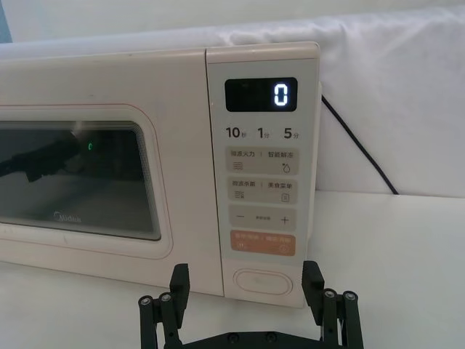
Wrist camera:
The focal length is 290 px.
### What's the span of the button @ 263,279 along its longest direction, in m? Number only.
0.057

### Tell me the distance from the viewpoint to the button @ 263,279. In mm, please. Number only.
277

